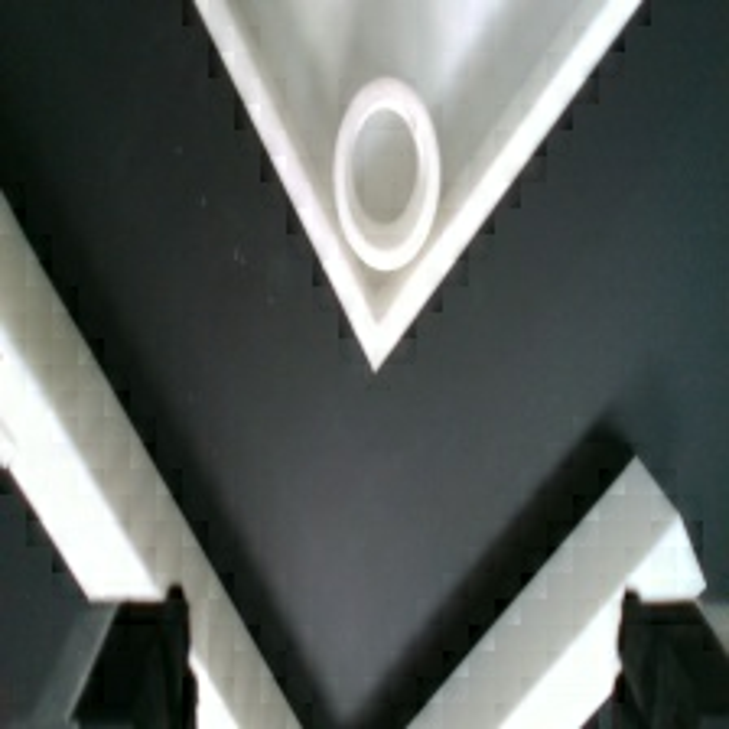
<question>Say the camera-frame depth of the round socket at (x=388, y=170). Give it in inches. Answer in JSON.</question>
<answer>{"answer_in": 7.1}</answer>
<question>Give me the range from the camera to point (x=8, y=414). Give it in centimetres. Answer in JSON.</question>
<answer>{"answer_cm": 16.3}</answer>
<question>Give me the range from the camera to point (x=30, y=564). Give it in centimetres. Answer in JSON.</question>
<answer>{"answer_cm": 20.4}</answer>
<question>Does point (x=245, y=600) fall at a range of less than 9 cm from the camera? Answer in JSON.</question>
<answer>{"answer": false}</answer>
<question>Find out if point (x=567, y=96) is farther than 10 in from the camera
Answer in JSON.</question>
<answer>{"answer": false}</answer>
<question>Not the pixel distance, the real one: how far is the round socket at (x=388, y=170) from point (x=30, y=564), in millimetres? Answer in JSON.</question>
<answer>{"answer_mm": 165}</answer>
